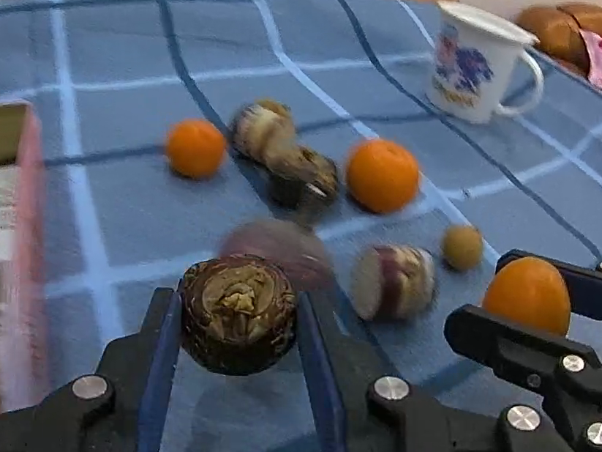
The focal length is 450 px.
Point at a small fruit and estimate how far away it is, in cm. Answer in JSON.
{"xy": [382, 175], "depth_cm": 25.0}
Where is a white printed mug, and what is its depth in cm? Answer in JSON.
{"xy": [480, 46], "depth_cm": 34.6}
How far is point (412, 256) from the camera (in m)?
0.19
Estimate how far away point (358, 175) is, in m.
0.26
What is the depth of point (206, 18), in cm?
42.8
